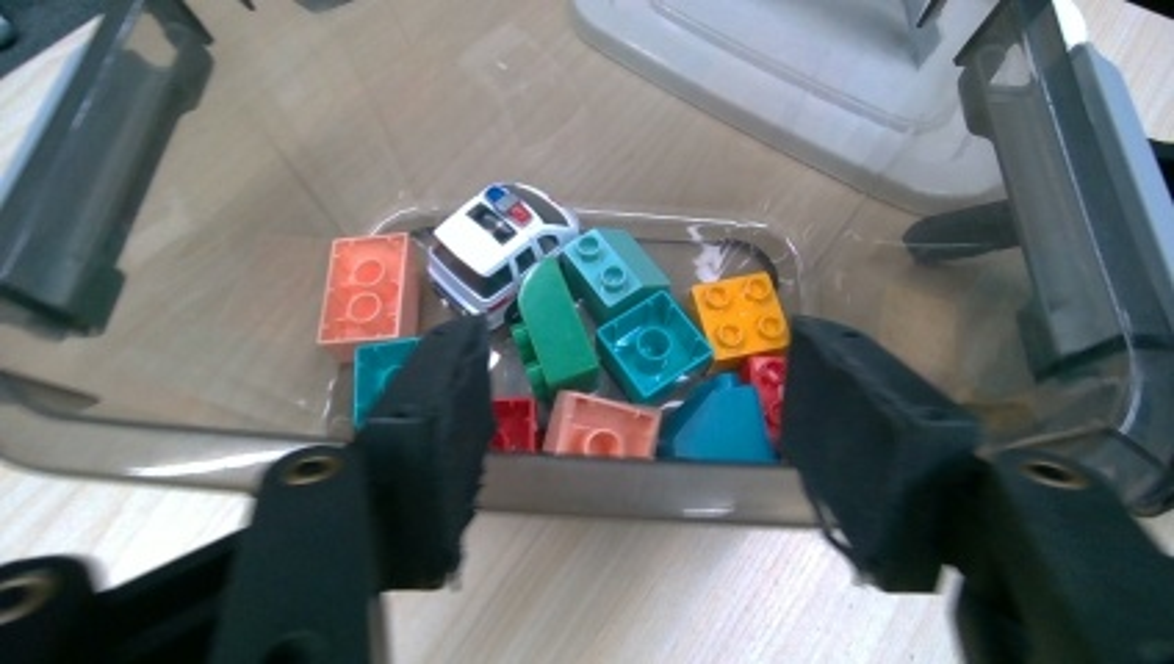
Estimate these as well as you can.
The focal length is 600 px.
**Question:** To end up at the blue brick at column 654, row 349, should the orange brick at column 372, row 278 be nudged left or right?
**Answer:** right

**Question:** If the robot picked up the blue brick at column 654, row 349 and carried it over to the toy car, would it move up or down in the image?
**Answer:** up

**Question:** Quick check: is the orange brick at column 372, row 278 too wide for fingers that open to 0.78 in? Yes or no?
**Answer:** yes

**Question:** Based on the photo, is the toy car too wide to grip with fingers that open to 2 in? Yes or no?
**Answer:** no

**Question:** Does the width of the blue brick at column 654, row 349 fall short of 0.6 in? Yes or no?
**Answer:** no

